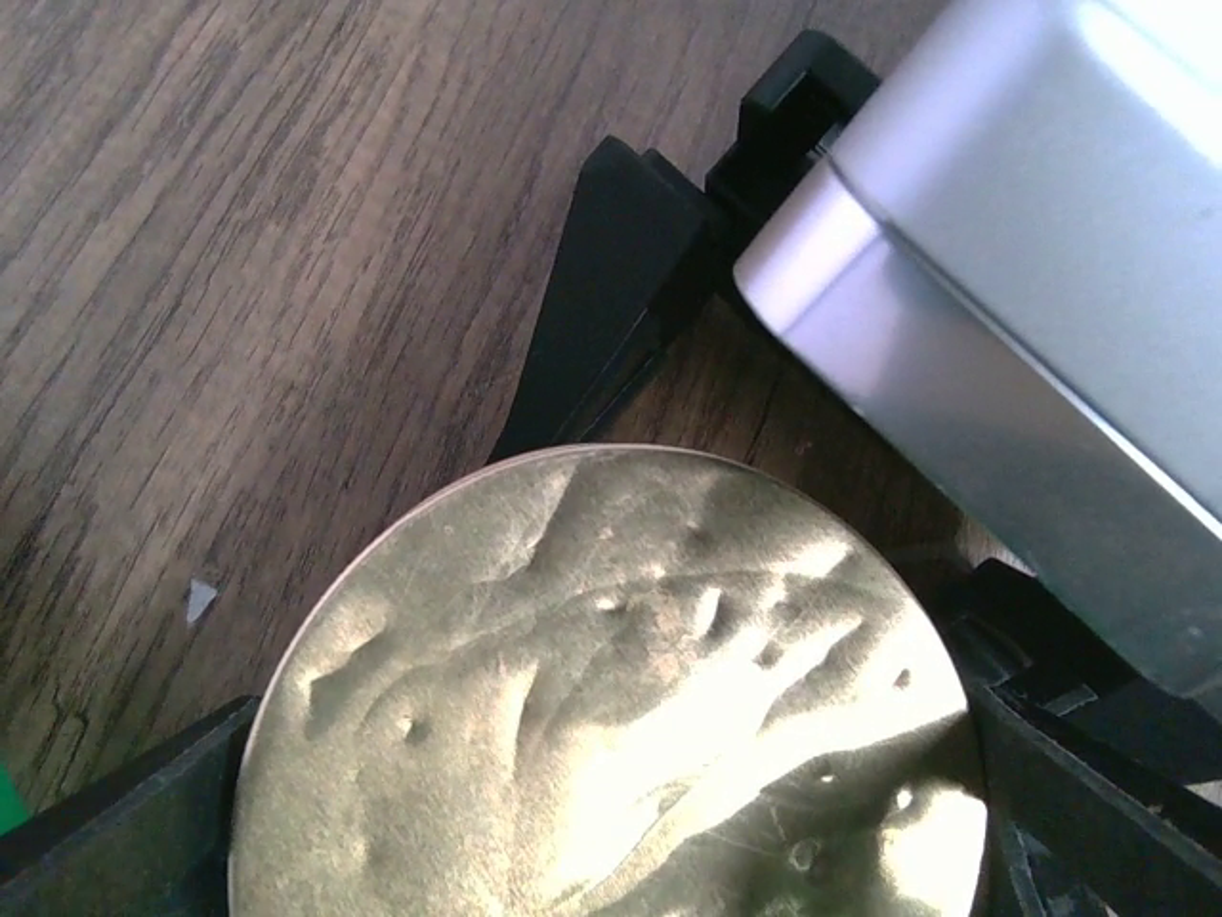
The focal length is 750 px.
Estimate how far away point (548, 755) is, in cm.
7.9
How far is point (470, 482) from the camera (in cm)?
8.5
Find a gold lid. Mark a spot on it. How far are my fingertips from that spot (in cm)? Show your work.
Where the fingertips would meet: at (623, 737), depth ≈ 9.5 cm
Gold lid: at (611, 709), depth ≈ 8.0 cm
Ahead = object depth − fingertip depth = 8.0 − 9.5 = -1.5 cm
Right of the fingertips ≈ -0.1 cm
Down from the fingertips ≈ -0.8 cm
Total distance = √(ahead² + right² + down²) = √((-1.5)² + (-0.1)² + (-0.8)²) = 1.7 cm
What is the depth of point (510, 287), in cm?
16.6
